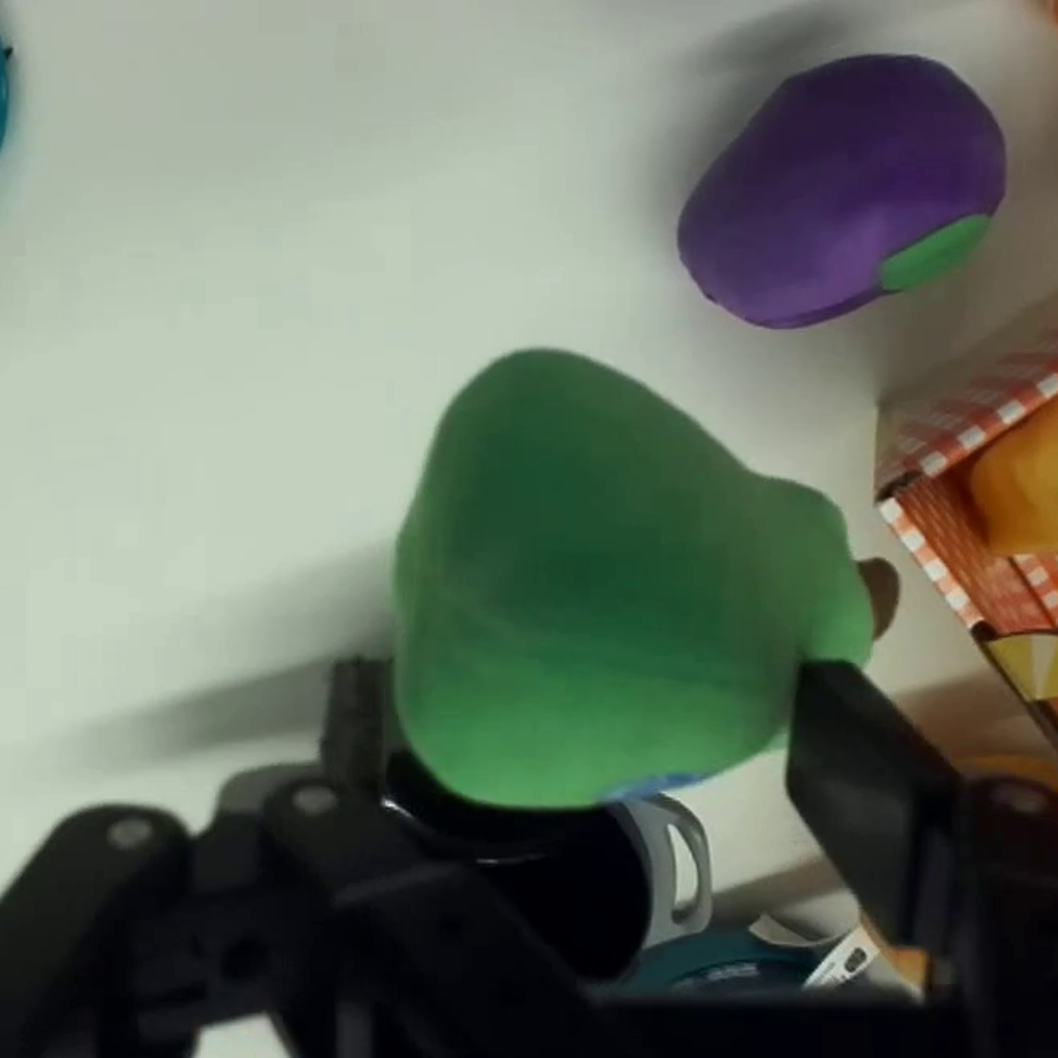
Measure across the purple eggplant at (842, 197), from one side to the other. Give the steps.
Physical size ≈ 6.5 cm
Edges: (795, 76), (881, 298)
Apparent size = √((881 − 795)² + (298 − 76)²) = 238 px
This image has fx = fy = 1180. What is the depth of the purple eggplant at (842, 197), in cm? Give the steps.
Depth = focal length × physical size / apparent size = 1180 × 6.5 / 238 = 32.2 cm
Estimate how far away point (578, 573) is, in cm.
14.5
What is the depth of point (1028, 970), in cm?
9.0
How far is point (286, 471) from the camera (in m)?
0.412
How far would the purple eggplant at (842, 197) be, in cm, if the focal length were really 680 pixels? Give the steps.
Depth = focal length × physical size / apparent size = 680 × 6.5 / 238 = 18.6 cm
